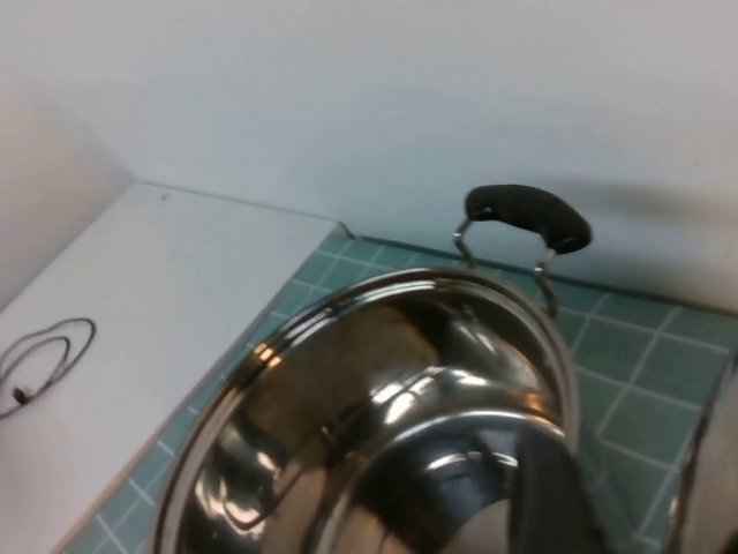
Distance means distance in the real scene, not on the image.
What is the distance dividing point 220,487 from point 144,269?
24.35 inches

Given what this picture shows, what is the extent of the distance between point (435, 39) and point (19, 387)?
755 millimetres

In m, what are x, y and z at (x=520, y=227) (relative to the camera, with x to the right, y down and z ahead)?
(0.076, -0.032, 0.346)

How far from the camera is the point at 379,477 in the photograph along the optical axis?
9.7 centimetres

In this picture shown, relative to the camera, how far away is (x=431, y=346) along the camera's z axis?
0.448 metres

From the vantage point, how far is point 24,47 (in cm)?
97.8

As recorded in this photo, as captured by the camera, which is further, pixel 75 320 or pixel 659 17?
pixel 75 320

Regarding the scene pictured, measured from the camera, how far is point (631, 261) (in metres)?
0.474

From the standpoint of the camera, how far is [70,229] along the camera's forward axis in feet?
4.340

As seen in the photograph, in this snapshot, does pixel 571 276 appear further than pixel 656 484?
Yes

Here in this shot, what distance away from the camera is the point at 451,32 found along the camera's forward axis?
0.408 meters

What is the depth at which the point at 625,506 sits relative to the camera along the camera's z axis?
1.297 ft

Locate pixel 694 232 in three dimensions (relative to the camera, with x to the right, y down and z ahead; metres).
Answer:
(0.191, -0.035, 0.411)

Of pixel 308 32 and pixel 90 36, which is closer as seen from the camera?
pixel 308 32

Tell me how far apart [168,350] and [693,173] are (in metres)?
0.585

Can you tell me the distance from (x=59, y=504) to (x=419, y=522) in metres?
0.421

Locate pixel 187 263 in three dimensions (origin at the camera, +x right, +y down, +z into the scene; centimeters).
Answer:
(-23.4, -3.7, 91.3)

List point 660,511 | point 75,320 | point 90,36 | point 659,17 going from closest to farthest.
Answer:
point 659,17 → point 660,511 → point 90,36 → point 75,320

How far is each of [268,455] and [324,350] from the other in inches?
2.92

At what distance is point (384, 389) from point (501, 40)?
0.746 ft

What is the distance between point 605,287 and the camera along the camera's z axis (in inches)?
20.13

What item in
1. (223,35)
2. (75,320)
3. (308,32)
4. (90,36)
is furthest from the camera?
(75,320)

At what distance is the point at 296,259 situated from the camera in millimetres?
775
